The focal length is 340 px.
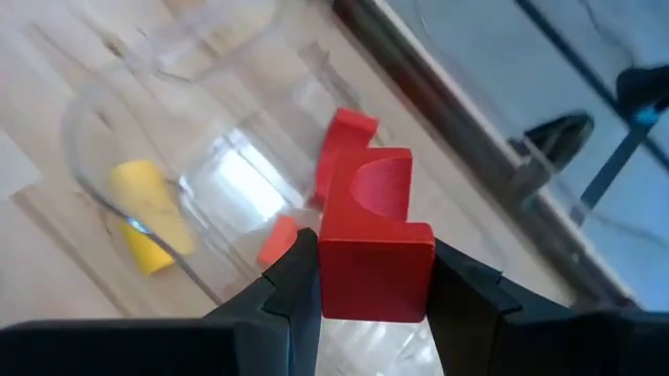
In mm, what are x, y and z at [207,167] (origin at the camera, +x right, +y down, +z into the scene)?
(-89, -14, 226)

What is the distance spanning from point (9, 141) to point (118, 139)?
58 millimetres

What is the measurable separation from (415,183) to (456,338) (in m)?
0.192

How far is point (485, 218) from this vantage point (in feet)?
0.885

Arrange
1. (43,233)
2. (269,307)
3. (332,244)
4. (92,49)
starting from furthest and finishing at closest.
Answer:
(92,49), (43,233), (332,244), (269,307)

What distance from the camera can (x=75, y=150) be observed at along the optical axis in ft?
0.686

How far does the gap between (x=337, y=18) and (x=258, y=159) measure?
0.133m

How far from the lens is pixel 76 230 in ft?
0.660

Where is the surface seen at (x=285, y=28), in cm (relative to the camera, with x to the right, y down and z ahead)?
(-4.2, -12.3, 25.9)

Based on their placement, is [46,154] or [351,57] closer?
[46,154]

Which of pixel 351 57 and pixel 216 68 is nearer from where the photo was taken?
pixel 216 68

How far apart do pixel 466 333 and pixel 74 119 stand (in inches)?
9.94

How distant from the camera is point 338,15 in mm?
271

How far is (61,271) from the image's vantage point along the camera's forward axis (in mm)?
196

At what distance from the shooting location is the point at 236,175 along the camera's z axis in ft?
0.753

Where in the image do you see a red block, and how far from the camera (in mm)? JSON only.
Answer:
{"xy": [376, 245], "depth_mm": 85}

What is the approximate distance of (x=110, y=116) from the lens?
0.218m

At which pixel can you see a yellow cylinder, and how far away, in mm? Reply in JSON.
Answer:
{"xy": [147, 214], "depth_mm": 187}

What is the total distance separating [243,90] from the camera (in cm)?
24.2
